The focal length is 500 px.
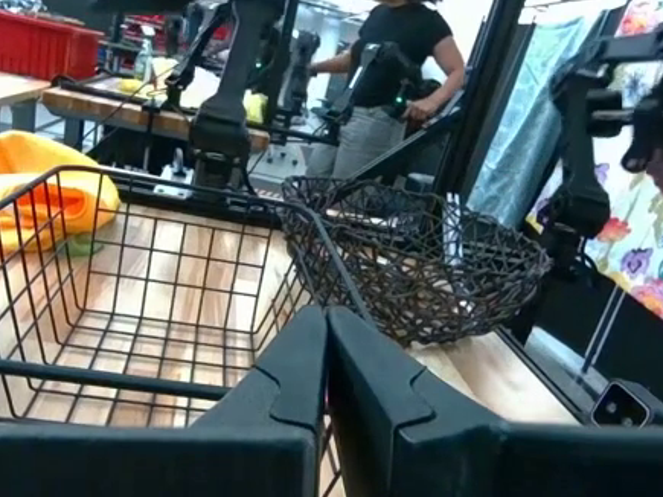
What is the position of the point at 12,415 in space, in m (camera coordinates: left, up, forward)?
(0.200, -0.105, 0.291)

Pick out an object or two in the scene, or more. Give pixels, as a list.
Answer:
- person [403, 58]

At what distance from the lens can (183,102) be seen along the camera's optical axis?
179.4 cm

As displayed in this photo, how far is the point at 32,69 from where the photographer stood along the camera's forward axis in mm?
1761

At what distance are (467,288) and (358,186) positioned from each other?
0.982 ft

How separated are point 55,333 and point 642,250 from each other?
8.298 feet

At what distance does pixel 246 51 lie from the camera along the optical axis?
72.5 centimetres

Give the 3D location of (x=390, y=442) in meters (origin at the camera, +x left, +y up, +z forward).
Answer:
(-0.007, -0.025, 0.064)

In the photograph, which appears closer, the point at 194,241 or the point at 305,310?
the point at 305,310

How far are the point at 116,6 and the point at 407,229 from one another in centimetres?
47.9

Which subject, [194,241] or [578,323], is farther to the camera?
[578,323]

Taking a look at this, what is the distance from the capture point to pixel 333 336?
89 mm

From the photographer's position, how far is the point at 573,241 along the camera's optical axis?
2.765 ft

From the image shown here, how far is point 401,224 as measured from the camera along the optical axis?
2.466 feet

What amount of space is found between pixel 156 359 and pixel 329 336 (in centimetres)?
34.1

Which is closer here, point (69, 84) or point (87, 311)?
point (87, 311)

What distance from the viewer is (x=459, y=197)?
32.09 inches

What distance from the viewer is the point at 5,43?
170.4cm
